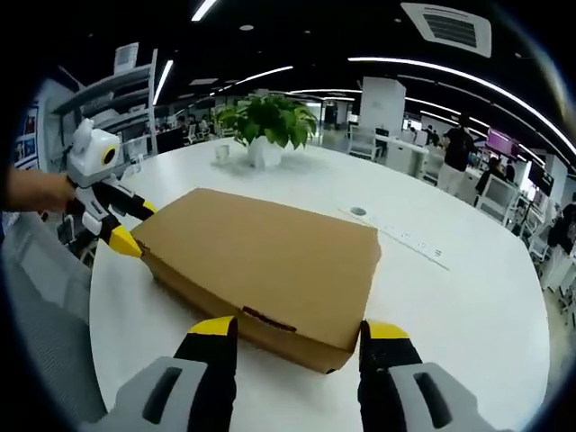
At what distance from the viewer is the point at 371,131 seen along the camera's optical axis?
2.71 meters

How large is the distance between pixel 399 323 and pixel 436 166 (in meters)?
2.88

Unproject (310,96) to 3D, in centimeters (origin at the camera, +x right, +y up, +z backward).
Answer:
(42.8, 438.1, -507.2)

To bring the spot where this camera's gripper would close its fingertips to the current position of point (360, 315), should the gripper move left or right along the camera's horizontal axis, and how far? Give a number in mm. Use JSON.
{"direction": "right", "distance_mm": 31}

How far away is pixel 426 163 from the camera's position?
2.27 metres

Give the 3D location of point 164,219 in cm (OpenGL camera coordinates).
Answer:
(-18.1, 1.6, -21.4)

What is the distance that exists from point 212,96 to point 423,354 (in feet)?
23.89

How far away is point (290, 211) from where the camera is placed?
8.49 inches

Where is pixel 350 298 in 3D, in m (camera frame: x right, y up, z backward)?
(0.037, -0.047, -0.124)

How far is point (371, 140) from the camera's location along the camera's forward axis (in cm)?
276.6

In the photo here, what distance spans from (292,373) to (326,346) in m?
0.09

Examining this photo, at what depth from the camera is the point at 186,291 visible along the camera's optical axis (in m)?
0.17

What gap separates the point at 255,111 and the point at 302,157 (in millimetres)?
390

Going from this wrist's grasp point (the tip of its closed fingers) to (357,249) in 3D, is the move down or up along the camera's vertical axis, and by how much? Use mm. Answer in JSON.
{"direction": "up", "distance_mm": 38}

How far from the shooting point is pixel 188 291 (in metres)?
0.17

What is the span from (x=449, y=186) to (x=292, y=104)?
8.083ft

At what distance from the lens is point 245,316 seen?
0.13 m

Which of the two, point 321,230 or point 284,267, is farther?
point 321,230

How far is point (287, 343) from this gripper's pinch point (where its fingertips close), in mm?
36

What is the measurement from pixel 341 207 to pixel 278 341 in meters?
0.37

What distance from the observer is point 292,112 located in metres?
0.58

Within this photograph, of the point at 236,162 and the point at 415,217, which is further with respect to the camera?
the point at 236,162

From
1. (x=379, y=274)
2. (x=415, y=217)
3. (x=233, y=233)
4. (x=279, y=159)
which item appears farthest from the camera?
(x=279, y=159)

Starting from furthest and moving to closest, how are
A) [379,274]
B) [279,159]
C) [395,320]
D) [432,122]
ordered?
[432,122], [279,159], [379,274], [395,320]

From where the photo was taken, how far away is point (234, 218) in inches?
8.18

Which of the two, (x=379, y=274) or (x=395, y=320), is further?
(x=379, y=274)

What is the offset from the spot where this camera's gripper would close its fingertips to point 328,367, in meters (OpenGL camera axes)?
(0.017, -0.065, -0.007)
